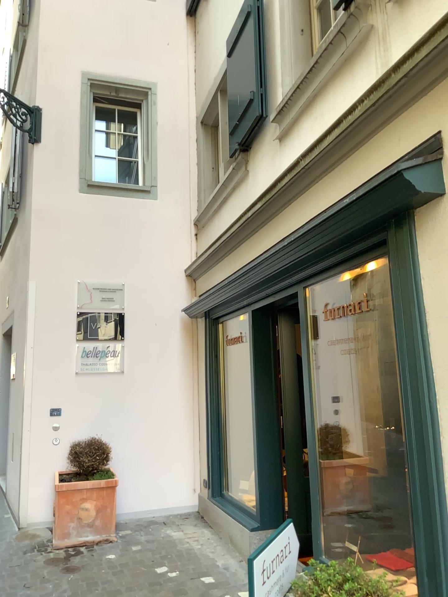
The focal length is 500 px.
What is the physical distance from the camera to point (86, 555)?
13.7 ft

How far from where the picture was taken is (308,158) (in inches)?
112

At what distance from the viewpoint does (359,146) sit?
8.34 ft

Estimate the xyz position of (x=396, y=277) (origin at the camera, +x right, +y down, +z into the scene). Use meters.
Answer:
(0.77, -0.09, 2.24)

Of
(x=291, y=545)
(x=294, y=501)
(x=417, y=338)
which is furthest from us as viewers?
(x=294, y=501)

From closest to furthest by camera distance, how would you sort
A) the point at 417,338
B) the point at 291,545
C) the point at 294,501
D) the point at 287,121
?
the point at 291,545 → the point at 417,338 → the point at 294,501 → the point at 287,121

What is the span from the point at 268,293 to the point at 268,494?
1.65 meters

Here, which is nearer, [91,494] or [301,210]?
[301,210]

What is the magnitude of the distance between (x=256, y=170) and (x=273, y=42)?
3.12 feet

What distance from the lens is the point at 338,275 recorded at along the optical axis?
2.96m

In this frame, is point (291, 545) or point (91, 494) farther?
point (91, 494)

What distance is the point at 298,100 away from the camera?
3223 millimetres

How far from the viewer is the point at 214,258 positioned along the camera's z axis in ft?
16.0

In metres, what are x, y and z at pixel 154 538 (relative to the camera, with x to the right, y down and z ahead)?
(-0.65, 2.21, 4.54)

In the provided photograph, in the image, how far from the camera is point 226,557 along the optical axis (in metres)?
4.06

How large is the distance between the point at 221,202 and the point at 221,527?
3.04m

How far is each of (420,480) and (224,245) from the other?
2.77 metres

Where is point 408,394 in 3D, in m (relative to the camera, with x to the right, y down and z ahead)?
(0.79, 0.42, 2.13)

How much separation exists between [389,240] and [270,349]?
2082mm

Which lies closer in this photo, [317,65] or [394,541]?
[317,65]

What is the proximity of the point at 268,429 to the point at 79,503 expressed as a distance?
6.15 ft

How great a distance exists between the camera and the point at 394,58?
224 centimetres

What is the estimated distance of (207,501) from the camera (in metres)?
4.85
